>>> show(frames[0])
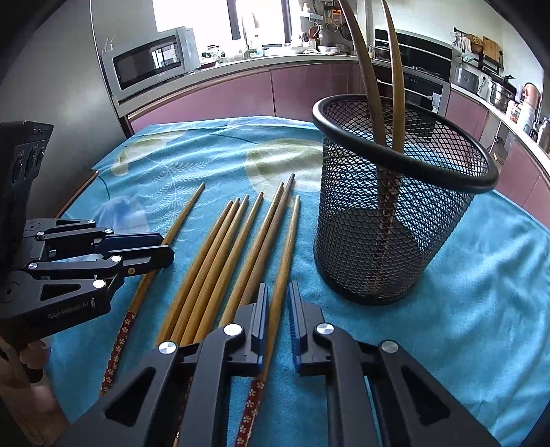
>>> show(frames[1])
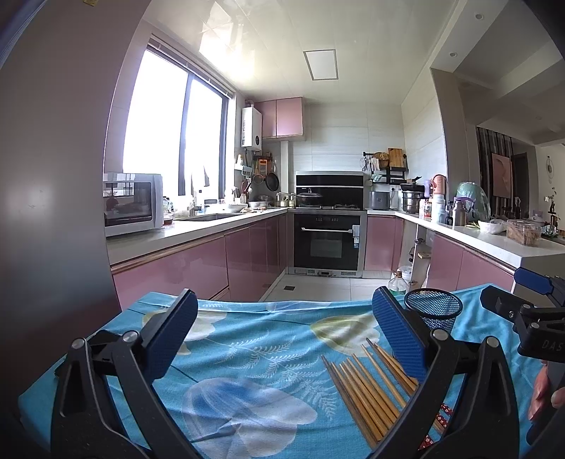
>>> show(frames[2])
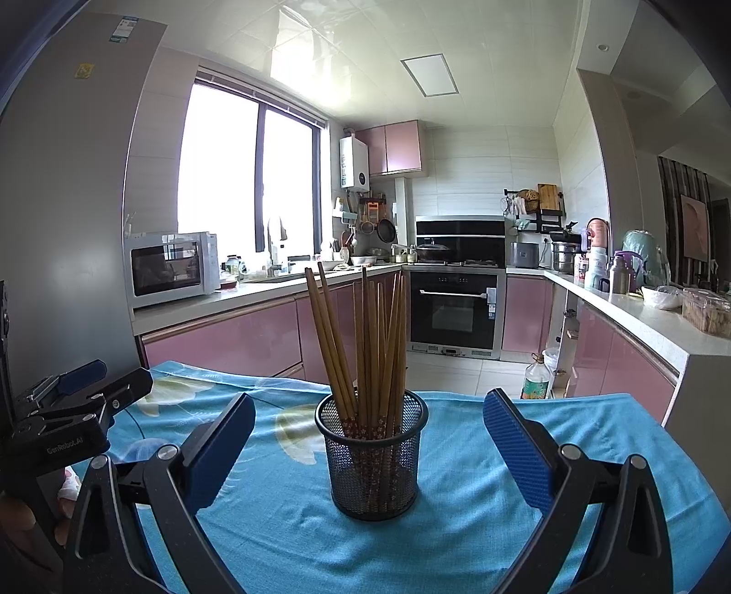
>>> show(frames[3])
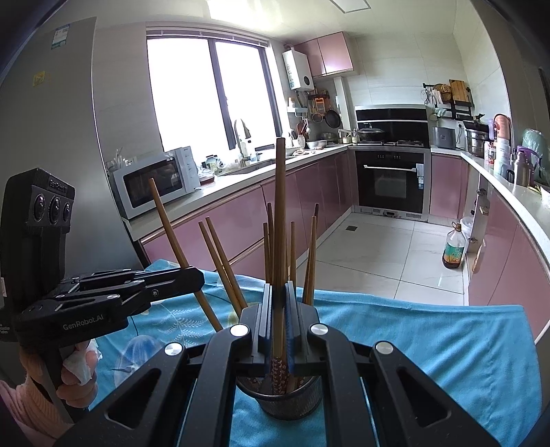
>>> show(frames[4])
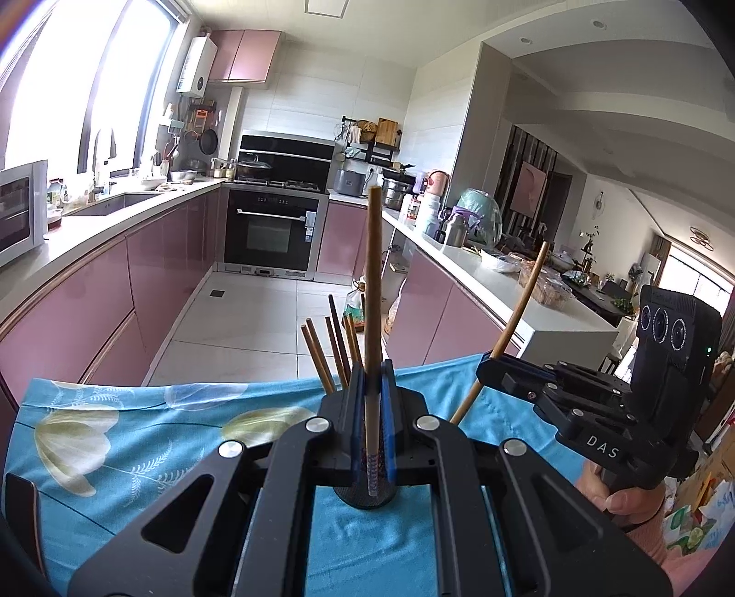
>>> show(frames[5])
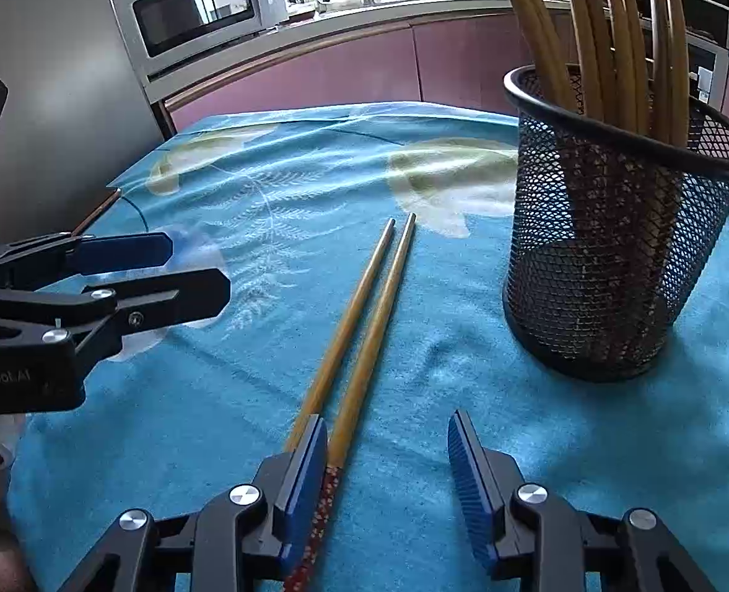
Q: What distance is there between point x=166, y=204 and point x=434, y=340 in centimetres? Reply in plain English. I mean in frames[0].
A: Roughly 25.6 centimeters in a straight line.
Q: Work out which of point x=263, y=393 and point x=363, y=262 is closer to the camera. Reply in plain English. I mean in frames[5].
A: The nearer one is point x=263, y=393.
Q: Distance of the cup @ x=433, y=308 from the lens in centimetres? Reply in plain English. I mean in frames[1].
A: 24.9 centimeters.
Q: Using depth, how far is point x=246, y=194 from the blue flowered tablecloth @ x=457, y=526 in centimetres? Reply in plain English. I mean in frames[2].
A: approx 203.7 centimeters
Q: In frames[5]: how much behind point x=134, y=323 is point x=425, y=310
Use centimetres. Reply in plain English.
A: I'd say 6.2 centimeters.
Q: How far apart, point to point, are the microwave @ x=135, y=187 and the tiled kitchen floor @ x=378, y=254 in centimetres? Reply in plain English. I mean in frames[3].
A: Close to 172.7 centimeters.
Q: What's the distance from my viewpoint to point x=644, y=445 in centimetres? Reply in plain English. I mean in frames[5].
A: 10.2 centimeters or so.
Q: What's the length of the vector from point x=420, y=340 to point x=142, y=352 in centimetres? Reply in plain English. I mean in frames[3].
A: Around 46.1 centimeters.
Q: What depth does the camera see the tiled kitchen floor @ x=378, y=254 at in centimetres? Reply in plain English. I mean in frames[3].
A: 158.8 centimeters or so.
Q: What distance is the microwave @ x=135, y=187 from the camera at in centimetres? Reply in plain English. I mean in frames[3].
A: Looks like 81.2 centimeters.
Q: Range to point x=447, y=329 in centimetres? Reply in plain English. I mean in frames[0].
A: Around 9.6 centimeters.
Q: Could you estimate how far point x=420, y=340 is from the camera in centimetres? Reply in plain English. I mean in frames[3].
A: Looks like 22.4 centimeters.
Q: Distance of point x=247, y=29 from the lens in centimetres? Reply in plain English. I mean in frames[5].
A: Close to 75.1 centimeters.
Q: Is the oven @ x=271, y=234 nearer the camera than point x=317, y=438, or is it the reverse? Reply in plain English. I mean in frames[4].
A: Pretty sure it's point x=317, y=438.
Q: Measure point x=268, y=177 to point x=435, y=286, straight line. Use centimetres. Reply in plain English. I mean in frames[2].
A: Around 163.0 centimeters.
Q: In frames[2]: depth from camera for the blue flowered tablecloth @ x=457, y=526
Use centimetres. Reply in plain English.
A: Its depth is about 18.0 centimeters.
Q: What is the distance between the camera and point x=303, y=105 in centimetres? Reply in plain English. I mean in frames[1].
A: Point x=303, y=105 sits about 262.1 centimeters away.
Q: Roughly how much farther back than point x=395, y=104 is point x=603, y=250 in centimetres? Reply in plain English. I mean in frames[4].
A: About 110.2 centimeters.
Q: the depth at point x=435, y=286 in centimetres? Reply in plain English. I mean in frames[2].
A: Roughly 234.6 centimeters from the viewpoint.
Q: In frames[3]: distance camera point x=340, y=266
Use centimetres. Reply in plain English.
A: I'd estimate 157.1 centimeters.
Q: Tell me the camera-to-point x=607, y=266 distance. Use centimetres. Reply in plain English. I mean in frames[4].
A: About 345.5 centimeters.
